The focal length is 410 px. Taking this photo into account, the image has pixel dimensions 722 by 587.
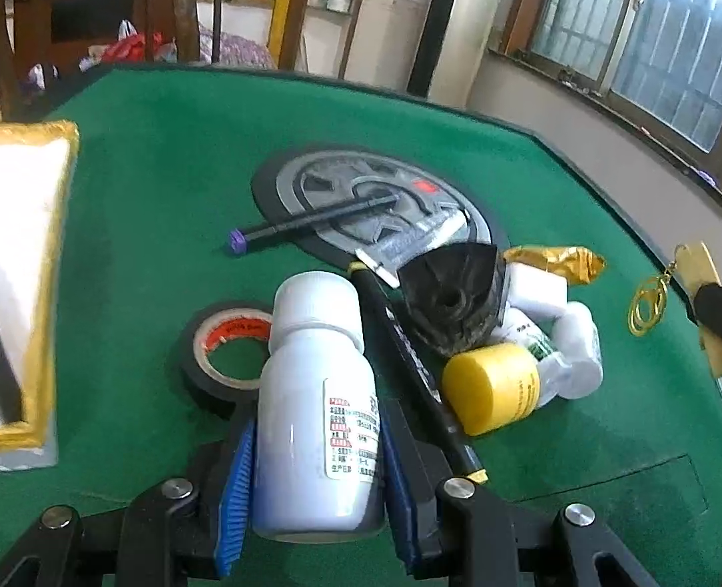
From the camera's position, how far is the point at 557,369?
190 millimetres

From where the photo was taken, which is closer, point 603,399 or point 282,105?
point 603,399

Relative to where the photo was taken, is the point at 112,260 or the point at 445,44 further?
the point at 445,44

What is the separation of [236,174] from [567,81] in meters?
1.652

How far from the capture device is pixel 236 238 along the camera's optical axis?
0.777 feet

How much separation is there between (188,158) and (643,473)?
1.384 feet

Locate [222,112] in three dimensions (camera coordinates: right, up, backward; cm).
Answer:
(-15.7, 21.3, -42.7)

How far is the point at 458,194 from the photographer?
1.313 ft

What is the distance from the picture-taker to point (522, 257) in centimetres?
27.6

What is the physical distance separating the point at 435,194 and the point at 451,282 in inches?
7.54

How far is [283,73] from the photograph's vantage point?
0.603m

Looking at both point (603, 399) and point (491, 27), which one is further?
point (491, 27)

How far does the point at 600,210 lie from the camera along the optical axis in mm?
535

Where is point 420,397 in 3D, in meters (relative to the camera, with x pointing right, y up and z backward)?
(0.028, -0.048, -0.187)

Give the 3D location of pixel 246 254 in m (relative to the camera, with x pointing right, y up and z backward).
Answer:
(-0.070, 0.024, -0.246)

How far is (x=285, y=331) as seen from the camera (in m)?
0.115

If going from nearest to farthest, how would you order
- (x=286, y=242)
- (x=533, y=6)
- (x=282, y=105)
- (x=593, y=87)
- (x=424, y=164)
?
1. (x=286, y=242)
2. (x=424, y=164)
3. (x=282, y=105)
4. (x=593, y=87)
5. (x=533, y=6)

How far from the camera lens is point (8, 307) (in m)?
0.157

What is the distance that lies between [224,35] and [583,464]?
2.055 m

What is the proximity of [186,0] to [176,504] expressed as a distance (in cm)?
156.0

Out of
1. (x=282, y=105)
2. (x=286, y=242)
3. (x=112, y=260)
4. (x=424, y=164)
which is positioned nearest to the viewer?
(x=112, y=260)

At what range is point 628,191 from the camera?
118.3cm

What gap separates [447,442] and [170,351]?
0.135m
